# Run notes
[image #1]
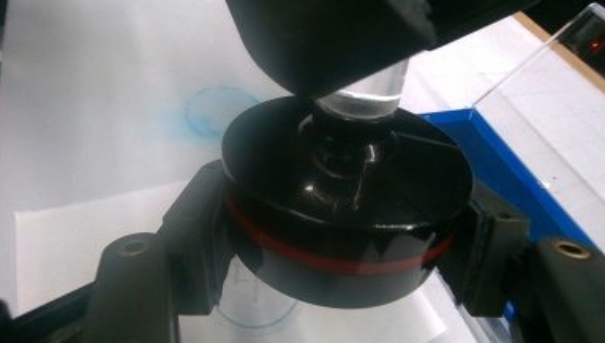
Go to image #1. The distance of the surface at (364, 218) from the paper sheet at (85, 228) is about 120 millimetres.
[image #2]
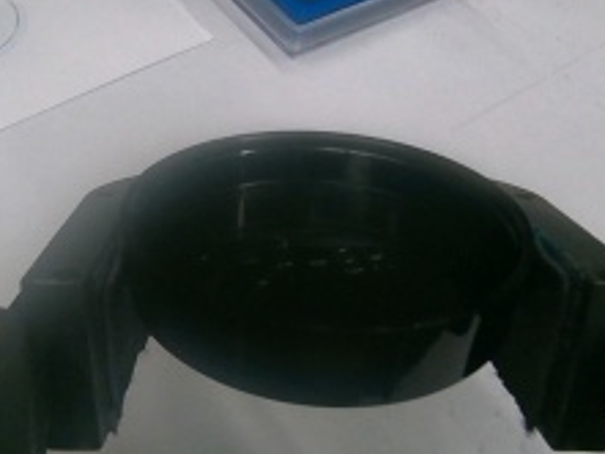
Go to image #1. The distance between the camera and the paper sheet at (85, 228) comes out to 136 millimetres.
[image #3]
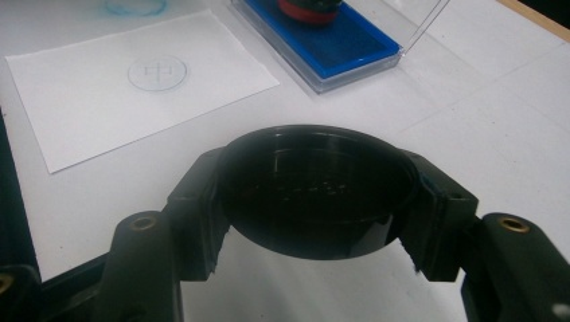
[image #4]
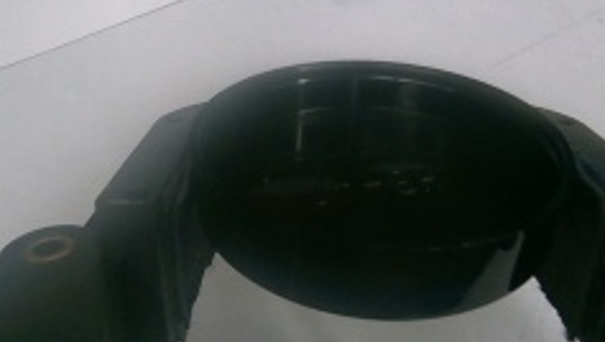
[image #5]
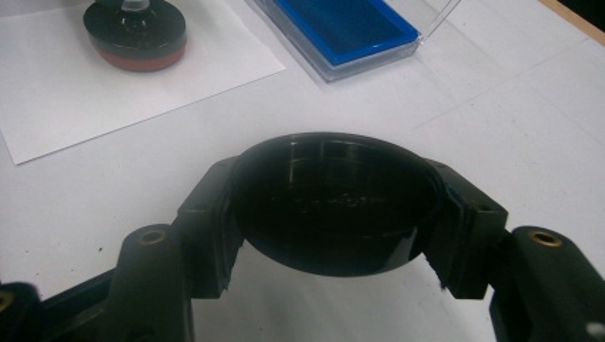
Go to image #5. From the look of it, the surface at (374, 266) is 75 millimetres from the camera.
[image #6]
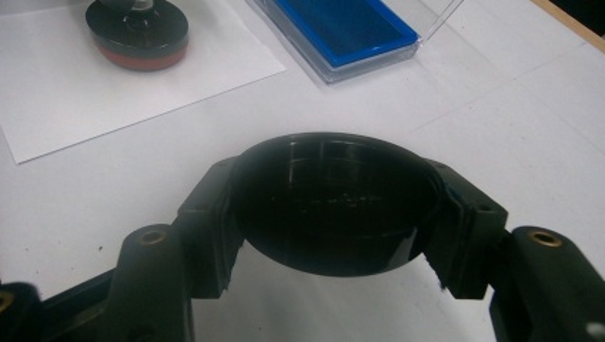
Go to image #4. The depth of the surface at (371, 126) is 117 millimetres.
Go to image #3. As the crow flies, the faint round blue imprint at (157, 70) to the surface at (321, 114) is 119 millimetres.
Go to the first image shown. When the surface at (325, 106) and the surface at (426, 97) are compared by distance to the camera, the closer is the surface at (325, 106).
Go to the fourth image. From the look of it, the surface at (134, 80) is 170 millimetres from the camera.
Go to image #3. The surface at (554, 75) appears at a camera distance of 277 millimetres.
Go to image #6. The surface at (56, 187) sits 135 millimetres from the camera.
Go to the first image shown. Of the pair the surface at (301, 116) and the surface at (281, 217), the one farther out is the surface at (301, 116).
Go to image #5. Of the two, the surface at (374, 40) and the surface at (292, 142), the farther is the surface at (374, 40).
